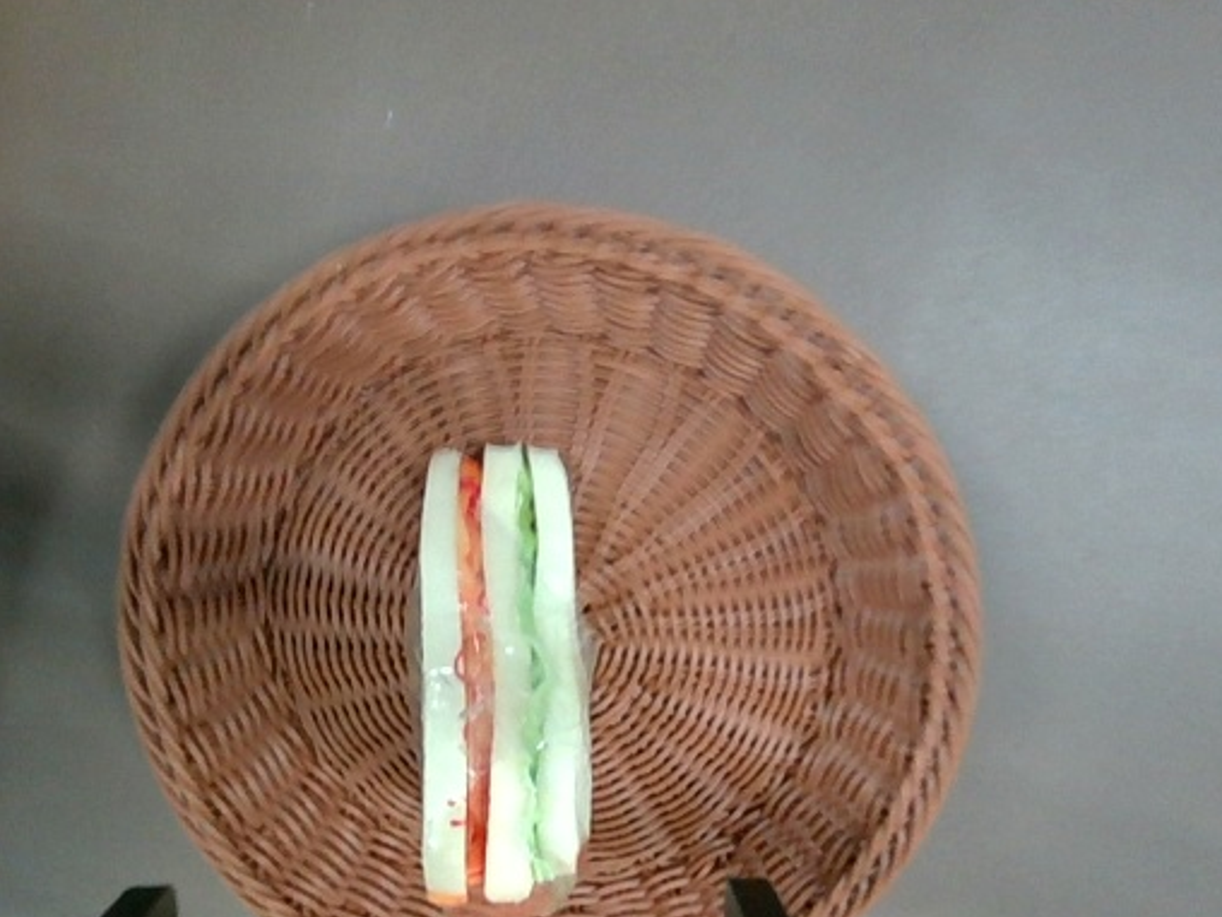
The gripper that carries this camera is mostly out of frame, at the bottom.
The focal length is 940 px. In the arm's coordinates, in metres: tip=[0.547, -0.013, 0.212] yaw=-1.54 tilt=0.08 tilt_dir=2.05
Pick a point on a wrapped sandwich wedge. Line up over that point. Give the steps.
Wrapped sandwich wedge: at (501, 679)
Where the gripper would land: (565, 674)
Offset right in the image ≈ -0.018 m
Offset up in the image ≈ 0.000 m
Image right, in the arm's axes = (cos(yaw), sin(yaw)) = (cos(-1.54), sin(-1.54)) = (0.031, -1.000)
Image up, in the arm's axes = (-sin(yaw), cos(yaw)) = (1.000, 0.031)
Move = offset right × image right + offset up × image up = -0.018 × (0.031, -1.000) + 0.000 × (1.000, 0.031) = (-0.001, 0.018) m
Goal = tip + move = (0.547, -0.013) + (-0.001, 0.018) = (0.546, 0.005) m
Distance to move = √((-0.001)² + 0.018²) = 0.018 m
Lined up already (within 0.02 m)? 0.018 < 0.02, so yes
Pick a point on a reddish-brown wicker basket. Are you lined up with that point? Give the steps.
Reddish-brown wicker basket: at (814, 453)
Where the gripper would land: (565, 674)
Offset right in the image ≈ 0.082 m
Offset up in the image ≈ 0.063 m
Image right, in the arm's axes = (cos(yaw), sin(yaw)) = (cos(-1.54), sin(-1.54)) = (0.031, -1.000)
Image up, in the arm's axes = (-sin(yaw), cos(yaw)) = (1.000, 0.031)
Move = offset right × image right + offset up × image up = 0.082 × (0.031, -1.000) + 0.063 × (1.000, 0.031) = (0.066, -0.080) m
Goal = tip + move = (0.547, -0.013) + (0.066, -0.080) = (0.613, -0.093) m
Distance to move = √(0.066² + (-0.080)²) = 0.104 m
Lined up (within 0.02 m)? 0.104 ≥ 0.02, so no
